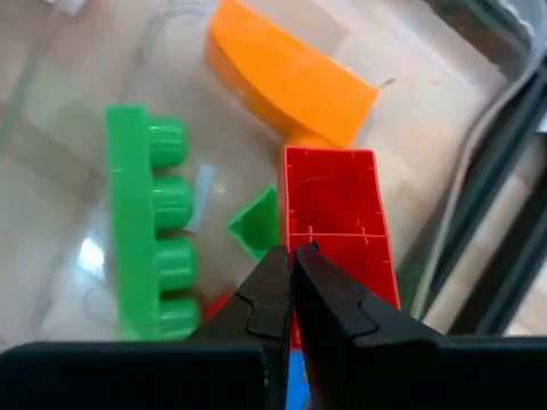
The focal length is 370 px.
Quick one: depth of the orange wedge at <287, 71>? roughly 19.7 centimetres
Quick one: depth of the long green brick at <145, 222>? roughly 17.9 centimetres
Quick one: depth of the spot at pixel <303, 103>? roughly 19.9 centimetres
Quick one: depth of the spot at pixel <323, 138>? roughly 20.3 centimetres
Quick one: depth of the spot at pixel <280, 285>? roughly 7.9 centimetres
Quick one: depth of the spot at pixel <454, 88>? roughly 25.5 centimetres
